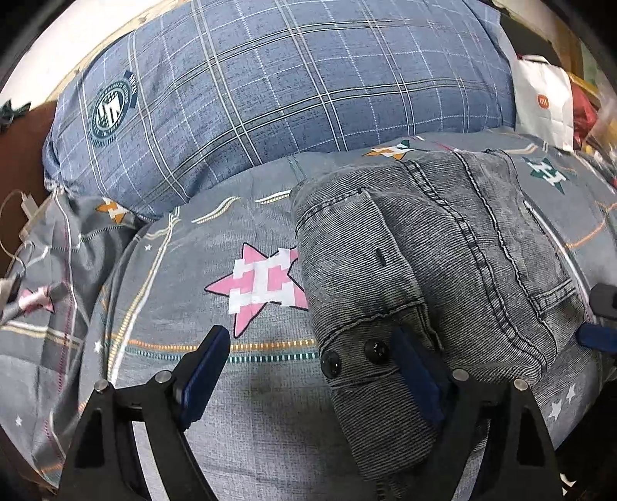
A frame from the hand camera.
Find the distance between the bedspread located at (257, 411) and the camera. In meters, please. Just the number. 0.130
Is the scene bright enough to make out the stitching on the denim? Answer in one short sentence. Yes, the lighting is bright enough to see the stitching clearly.
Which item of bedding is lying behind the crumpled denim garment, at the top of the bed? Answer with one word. Pillow
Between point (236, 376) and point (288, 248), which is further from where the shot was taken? point (288, 248)
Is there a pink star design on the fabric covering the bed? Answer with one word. Yes
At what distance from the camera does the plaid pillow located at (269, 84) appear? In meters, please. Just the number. 0.318
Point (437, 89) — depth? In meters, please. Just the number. 0.332
